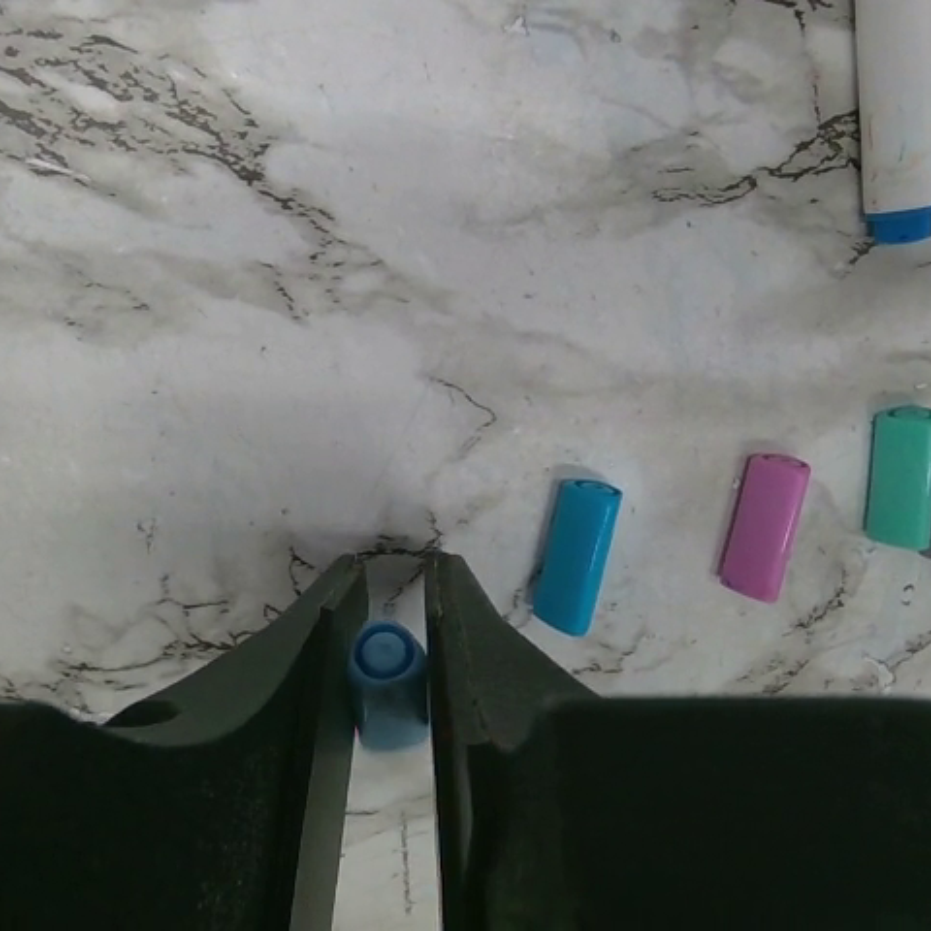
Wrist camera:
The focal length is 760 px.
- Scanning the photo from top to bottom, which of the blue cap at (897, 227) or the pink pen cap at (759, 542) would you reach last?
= the pink pen cap
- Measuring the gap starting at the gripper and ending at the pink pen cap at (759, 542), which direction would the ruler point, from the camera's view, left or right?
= right
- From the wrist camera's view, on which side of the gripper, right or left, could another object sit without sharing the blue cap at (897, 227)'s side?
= left
